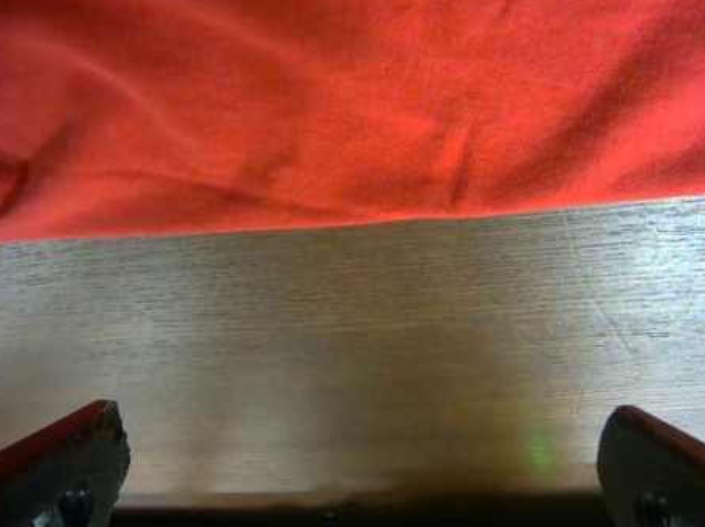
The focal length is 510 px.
**how far in front of the tool tip is the whole T-shirt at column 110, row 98, along the approach
(Unit: inches)**
4.1 inches

**To point the jaws dead-on at the whole T-shirt, how much should they move horizontally and vertically in the gripper's frame in inches?**
left 3.4 inches, up 1.8 inches

